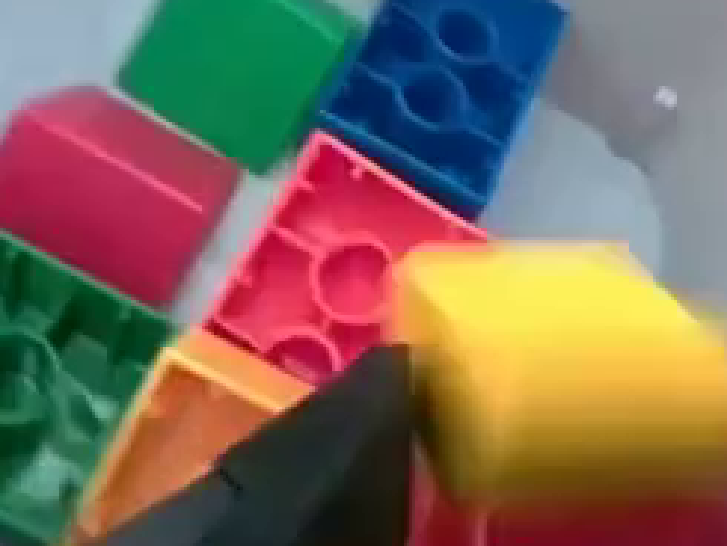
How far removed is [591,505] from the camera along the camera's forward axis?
9.6 centimetres

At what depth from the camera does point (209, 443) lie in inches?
4.71

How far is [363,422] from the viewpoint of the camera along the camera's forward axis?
0.09 m

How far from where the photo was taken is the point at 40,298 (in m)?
0.14

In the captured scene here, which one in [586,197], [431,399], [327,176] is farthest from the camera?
[586,197]

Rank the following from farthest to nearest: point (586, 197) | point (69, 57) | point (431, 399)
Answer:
point (586, 197), point (69, 57), point (431, 399)

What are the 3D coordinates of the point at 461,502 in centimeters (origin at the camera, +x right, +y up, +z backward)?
(1.0, -2.3, -9.6)

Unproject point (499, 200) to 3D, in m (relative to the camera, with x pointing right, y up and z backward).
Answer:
(0.026, 0.014, -0.182)

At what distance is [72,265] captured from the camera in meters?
0.15

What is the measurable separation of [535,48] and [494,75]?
1.3 centimetres

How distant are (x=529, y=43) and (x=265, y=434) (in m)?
0.11

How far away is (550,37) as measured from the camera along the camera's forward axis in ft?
0.56

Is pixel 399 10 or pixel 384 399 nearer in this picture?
pixel 384 399

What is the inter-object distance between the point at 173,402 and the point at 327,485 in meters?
0.05

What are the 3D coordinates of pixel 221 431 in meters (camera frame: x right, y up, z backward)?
(-0.016, -0.019, -0.120)

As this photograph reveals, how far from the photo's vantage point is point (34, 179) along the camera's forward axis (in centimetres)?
14.5

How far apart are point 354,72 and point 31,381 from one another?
0.07 metres

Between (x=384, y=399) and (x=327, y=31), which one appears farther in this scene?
(x=327, y=31)

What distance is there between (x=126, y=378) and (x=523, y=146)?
0.09m

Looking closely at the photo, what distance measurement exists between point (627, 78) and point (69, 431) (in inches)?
4.75

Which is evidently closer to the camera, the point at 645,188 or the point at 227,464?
the point at 227,464

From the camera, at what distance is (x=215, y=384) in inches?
4.69

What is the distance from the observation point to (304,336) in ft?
0.44
